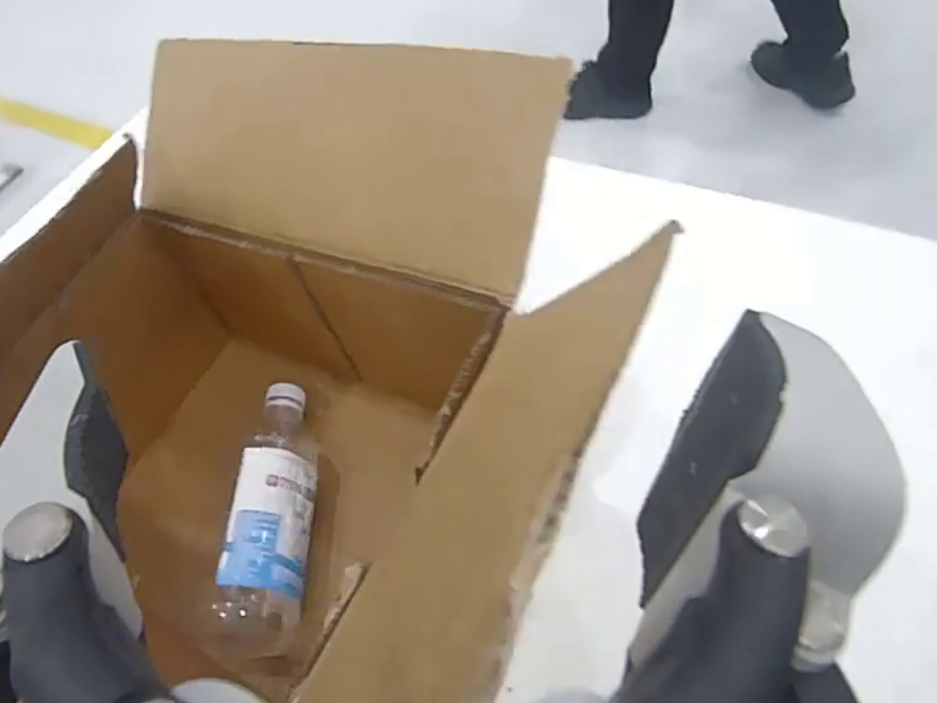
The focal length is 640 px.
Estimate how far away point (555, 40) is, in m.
1.802
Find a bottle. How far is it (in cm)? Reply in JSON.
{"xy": [267, 533], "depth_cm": 40.6}
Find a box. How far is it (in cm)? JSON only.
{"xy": [327, 222], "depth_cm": 36.9}
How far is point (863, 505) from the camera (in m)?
0.077
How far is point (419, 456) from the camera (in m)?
0.459
